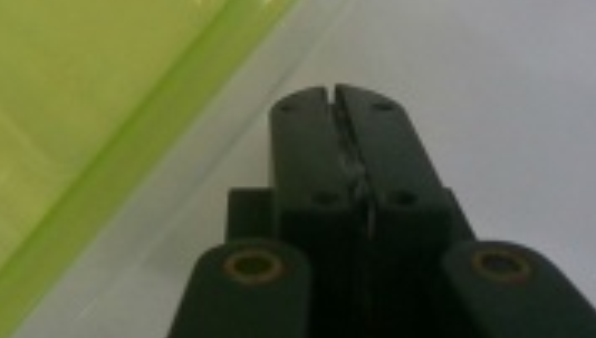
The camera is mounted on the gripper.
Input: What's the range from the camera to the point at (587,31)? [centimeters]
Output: about 13.8 cm
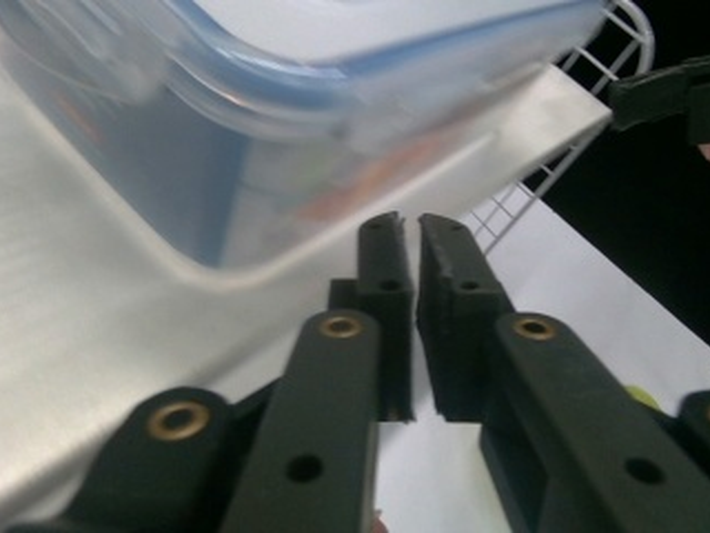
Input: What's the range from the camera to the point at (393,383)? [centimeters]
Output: about 8.4 cm
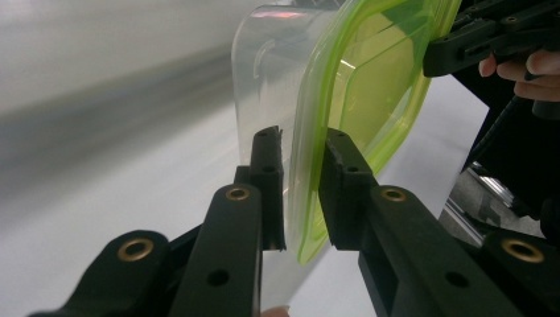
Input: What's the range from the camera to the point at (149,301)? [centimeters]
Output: about 5.2 cm
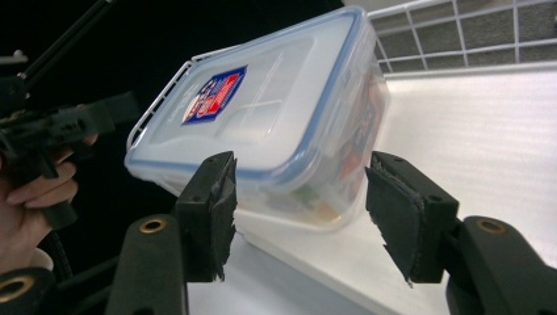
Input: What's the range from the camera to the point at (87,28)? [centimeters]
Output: about 79.0 cm
